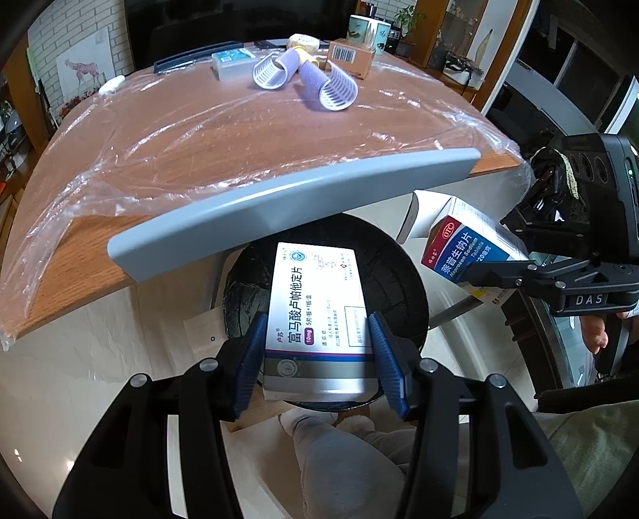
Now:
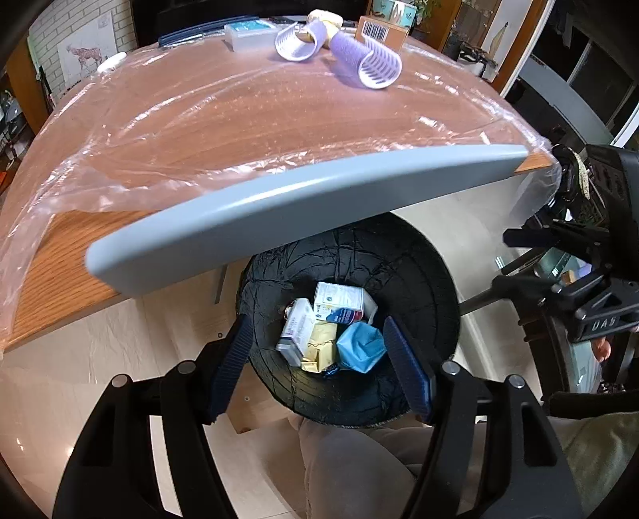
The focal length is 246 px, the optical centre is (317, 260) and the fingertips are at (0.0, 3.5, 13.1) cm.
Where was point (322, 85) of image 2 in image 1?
[289, 111]
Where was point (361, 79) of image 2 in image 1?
[323, 103]
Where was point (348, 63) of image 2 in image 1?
[312, 90]
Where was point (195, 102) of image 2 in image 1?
[186, 130]
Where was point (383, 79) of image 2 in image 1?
[343, 101]
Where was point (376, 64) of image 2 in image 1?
[339, 87]
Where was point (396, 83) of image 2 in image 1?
[356, 104]
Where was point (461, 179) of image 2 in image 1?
[405, 183]
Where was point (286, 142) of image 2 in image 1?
[255, 163]
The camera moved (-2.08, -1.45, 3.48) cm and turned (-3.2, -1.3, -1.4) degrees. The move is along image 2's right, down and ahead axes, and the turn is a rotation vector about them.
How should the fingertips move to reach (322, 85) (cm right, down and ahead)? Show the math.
Match in image 1: (289, 111)
Lens distortion: too large to triangulate
Estimated depth ~ 15.1 cm
Right of the camera ~ 0.4 cm
Down from the camera ~ -13.2 cm
From the fingertips = (right, down, depth) - fingertips = (0.4, -13.2, 15.1) - (0.0, 3.5, 13.1) = (0.4, -16.7, 2.0) cm
Between the fingers? no
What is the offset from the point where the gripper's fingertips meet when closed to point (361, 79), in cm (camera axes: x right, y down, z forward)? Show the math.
Match in image 1: (323, 103)
Lens distortion: too large to triangulate
Estimated depth ~ 14.8 cm
Right of the camera ~ 3.4 cm
Down from the camera ~ -13.9 cm
From the fingertips = (right, down, depth) - fingertips = (3.4, -13.9, 14.8) - (0.0, 3.5, 13.1) = (3.4, -17.4, 1.7) cm
Between the fingers? no
